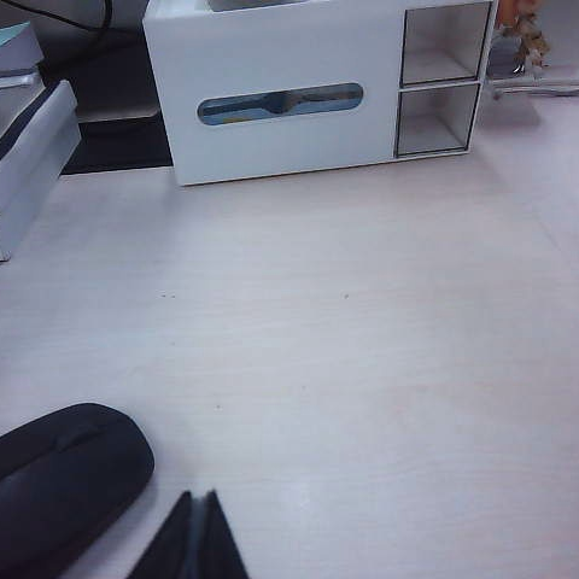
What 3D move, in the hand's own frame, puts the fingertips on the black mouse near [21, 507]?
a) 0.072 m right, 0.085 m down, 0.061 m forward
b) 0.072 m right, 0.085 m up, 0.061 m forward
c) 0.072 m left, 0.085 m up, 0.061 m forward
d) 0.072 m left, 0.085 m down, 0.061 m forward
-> d)
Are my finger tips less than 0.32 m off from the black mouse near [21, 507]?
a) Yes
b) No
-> a)
